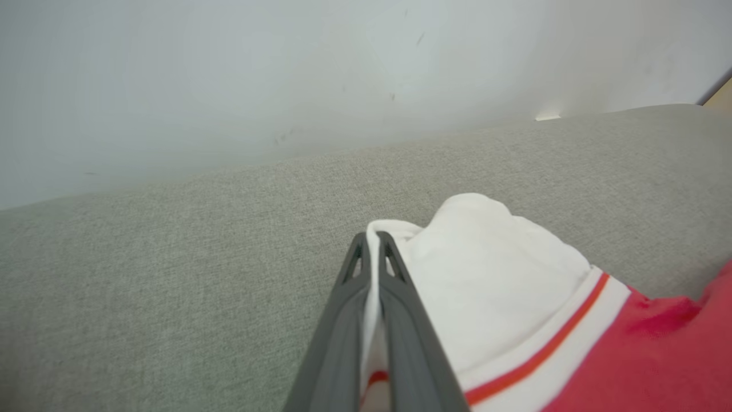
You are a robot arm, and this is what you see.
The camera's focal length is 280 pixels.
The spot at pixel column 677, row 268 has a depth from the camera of 17.2 cm.
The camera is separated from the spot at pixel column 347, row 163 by 24.7 cm.
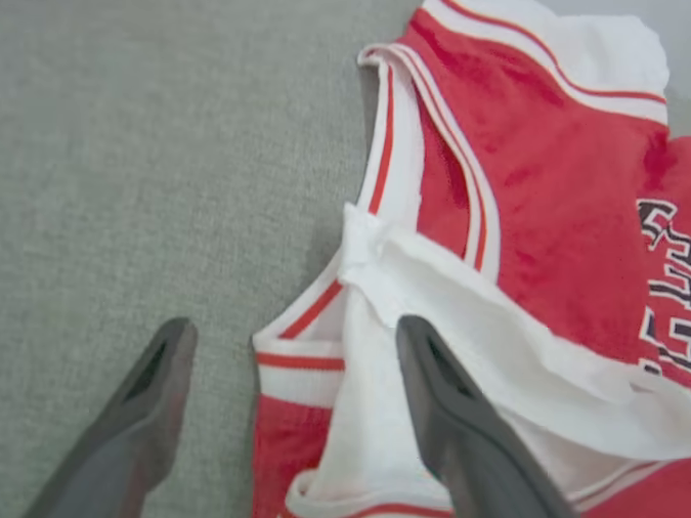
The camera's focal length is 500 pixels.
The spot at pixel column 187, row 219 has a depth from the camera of 14.7 cm.
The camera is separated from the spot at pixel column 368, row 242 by 15.5 cm.
